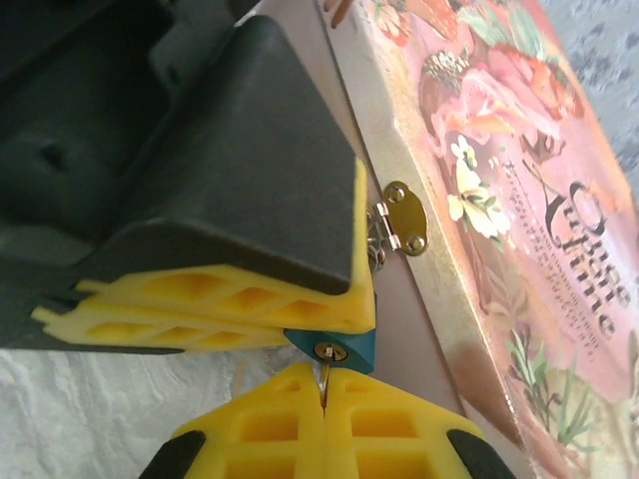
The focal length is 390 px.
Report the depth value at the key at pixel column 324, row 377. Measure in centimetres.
approx. 8.2 centimetres
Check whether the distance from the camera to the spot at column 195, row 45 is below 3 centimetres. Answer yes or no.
no
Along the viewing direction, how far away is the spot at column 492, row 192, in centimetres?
approx. 12.9 centimetres
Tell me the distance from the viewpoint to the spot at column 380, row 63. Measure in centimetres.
approx. 11.8 centimetres
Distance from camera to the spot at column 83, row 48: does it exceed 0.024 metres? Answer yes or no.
yes
